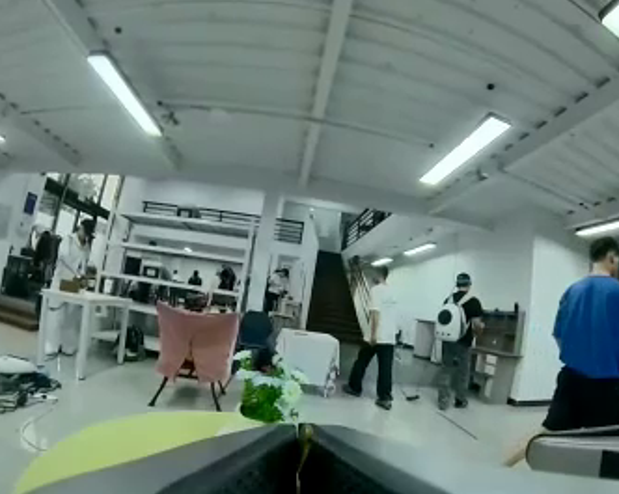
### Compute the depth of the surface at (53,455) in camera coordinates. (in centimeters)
about 25 centimetres

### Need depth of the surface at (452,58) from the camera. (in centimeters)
about 199 centimetres

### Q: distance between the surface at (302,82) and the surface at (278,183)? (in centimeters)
about 201 centimetres

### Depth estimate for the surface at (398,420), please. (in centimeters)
about 255 centimetres

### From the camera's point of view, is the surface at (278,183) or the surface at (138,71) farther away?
the surface at (278,183)

